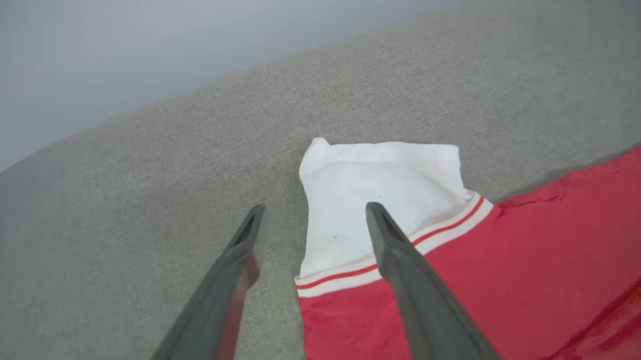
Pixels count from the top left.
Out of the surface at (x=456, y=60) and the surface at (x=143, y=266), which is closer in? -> The surface at (x=143, y=266)
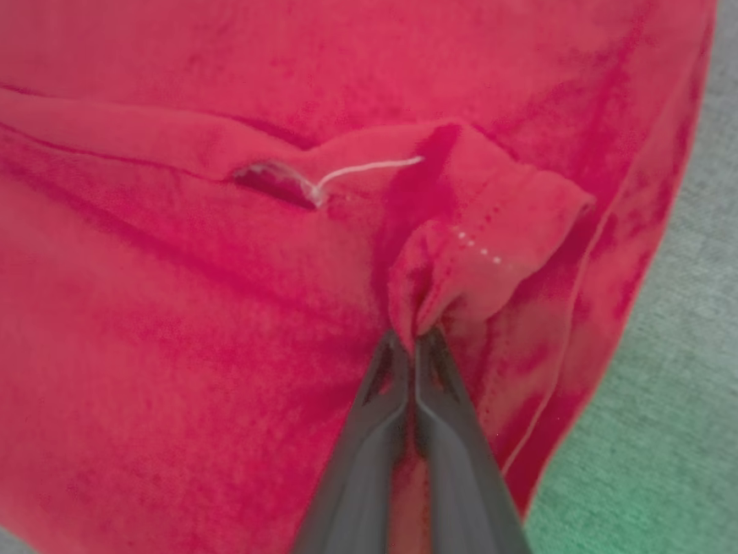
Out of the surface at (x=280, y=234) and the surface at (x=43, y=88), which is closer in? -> The surface at (x=280, y=234)
